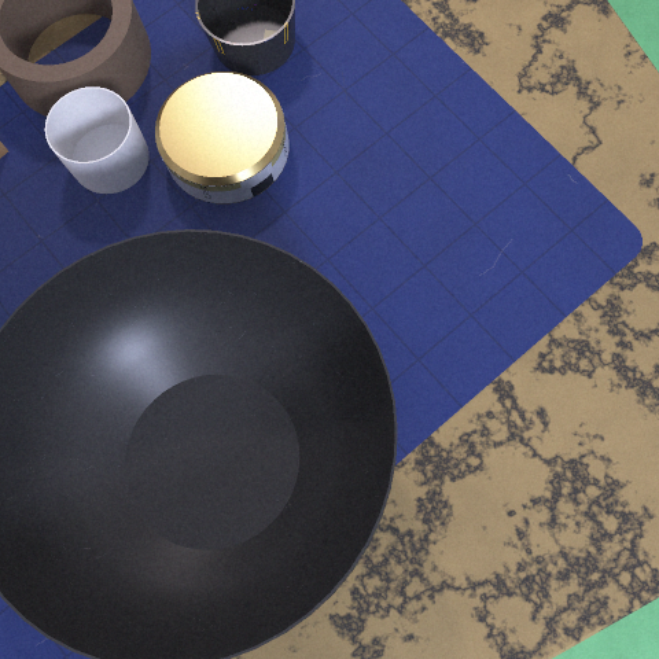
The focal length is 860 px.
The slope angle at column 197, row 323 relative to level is 40°.
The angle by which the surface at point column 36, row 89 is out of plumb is 0°.
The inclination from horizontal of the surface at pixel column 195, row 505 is 0°.
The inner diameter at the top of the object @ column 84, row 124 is 2 inches.
